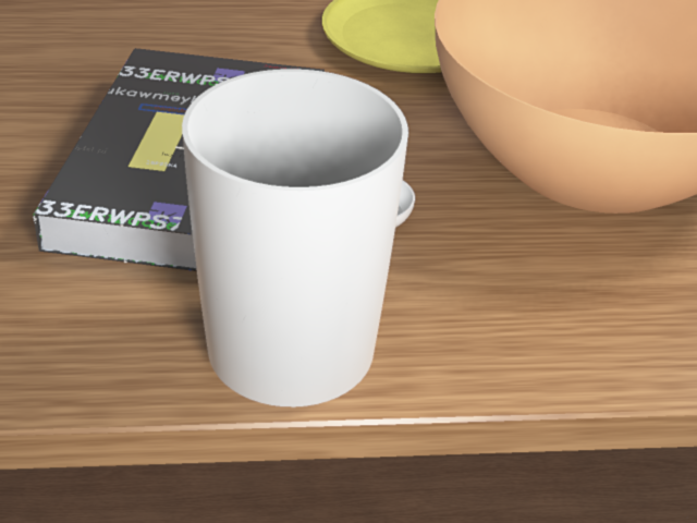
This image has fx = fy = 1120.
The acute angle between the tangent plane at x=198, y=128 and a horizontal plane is 89 degrees.
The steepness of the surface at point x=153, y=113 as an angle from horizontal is 0 degrees.
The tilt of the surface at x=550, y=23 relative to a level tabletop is 59 degrees.
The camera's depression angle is 39 degrees.
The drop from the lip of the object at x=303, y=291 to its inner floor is 14.5 centimetres.
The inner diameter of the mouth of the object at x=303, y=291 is 10.5 centimetres.
